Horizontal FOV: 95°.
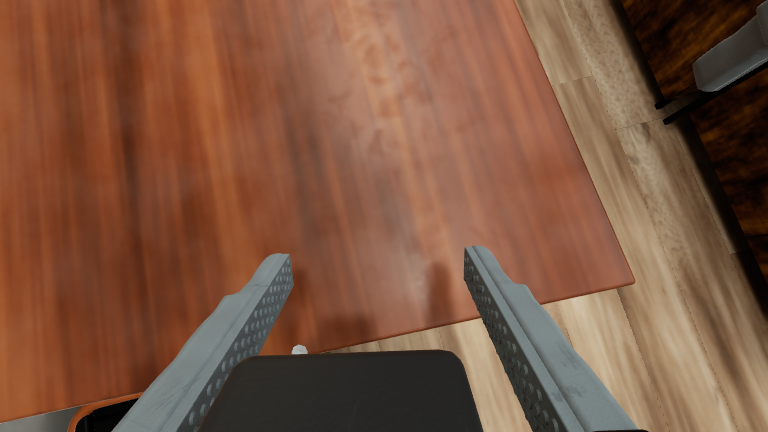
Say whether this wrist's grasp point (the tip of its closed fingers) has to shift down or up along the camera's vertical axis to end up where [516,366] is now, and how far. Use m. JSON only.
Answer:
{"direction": "down", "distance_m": 0.018}

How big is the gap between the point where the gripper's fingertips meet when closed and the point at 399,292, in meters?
0.08

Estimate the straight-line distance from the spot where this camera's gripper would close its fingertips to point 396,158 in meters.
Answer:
0.11

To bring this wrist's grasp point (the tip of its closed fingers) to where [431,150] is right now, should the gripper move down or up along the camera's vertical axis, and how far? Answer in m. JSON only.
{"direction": "up", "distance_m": 0.071}

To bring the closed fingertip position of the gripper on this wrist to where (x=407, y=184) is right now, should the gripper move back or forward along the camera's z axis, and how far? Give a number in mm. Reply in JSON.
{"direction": "forward", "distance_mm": 83}

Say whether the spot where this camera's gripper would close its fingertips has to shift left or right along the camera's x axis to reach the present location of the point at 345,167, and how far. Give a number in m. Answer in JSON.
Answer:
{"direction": "left", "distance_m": 0.025}

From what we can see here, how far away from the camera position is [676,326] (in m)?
1.07

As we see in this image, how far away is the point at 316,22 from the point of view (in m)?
0.28

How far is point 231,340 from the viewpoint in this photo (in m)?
0.10

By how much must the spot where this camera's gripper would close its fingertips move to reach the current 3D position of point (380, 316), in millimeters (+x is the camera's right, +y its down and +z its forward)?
(1, 43, 66)

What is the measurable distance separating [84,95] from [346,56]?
0.20 m

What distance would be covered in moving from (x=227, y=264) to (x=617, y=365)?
1.22 metres

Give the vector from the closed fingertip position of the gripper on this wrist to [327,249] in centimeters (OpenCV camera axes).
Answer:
(-3.6, -0.1, 7.6)

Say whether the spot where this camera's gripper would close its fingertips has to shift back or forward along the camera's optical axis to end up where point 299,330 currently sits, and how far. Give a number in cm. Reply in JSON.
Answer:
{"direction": "forward", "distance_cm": 6.6}

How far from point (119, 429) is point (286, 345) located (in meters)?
0.16

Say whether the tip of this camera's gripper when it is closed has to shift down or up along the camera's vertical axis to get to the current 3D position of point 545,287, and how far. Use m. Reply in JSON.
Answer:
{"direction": "down", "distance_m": 0.024}

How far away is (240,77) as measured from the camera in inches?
10.63

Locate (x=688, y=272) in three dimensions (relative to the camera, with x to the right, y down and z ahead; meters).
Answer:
(0.954, 0.177, 1.105)

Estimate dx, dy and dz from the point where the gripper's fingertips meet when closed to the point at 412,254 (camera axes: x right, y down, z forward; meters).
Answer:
(0.022, 0.003, 0.074)

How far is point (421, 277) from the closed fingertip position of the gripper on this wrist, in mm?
78
